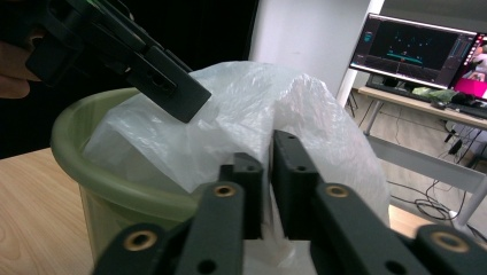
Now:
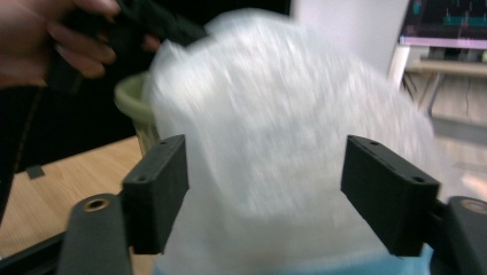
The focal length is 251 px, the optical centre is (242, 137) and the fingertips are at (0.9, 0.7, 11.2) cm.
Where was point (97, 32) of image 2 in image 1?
[28, 37]
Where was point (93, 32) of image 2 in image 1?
[22, 36]
